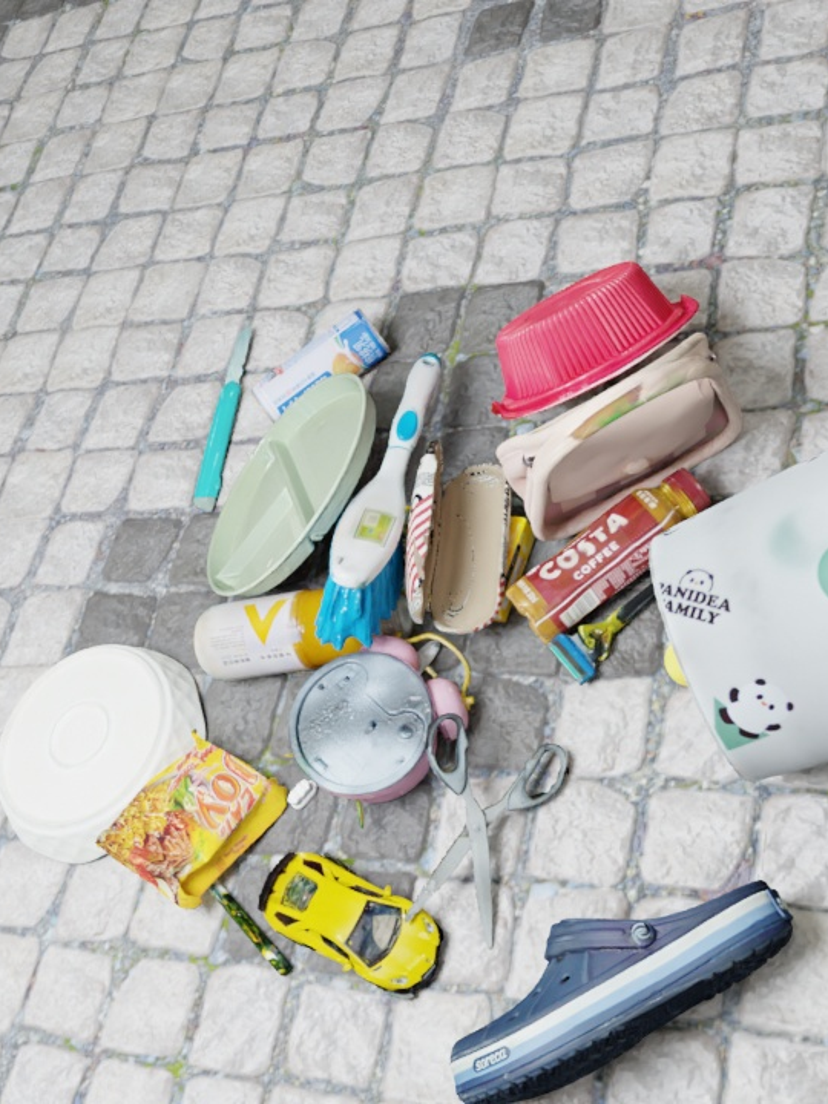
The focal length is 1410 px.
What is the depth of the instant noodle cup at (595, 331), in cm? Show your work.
Opposite edges: (492, 412), (696, 300)
True size across the line of sight ≈ 19.5 cm
Size in the image = sqrt((696 - 492)^2 + (412 - 300)^2) = 233 px
Distance from the camera = focal length * true size / size in the image = 1410 * 19.5 / 233 = 118.0 cm
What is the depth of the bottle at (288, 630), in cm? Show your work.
Opposite edges: (198, 665), (362, 641)
True size across the line of sight ≈ 14.2 cm
Size in the image = sqrt((362 - 198)^2 + (665 - 641)^2) = 166 px
Distance from the camera = focal length * true size / size in the image = 1410 * 14.2 / 166 = 120.6 cm
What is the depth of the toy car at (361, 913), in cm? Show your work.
Opposite edges: (267, 874), (436, 965)
True size across the line of sight ≈ 14.5 cm
Size in the image = sqrt((436 - 267)^2 + (965 - 874)^2) = 192 px
Distance from the camera = focal length * true size / size in the image = 1410 * 14.5 / 192 = 106.5 cm
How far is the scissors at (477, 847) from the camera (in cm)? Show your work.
Opposite edges: (544, 743), (492, 942)
True size across the line of sight ≈ 15.4 cm
Size in the image = sqrt((544 - 492)^2 + (942 - 743)^2) = 206 px
Distance from the camera = focal length * true size / size in the image = 1410 * 15.4 / 206 = 105.4 cm
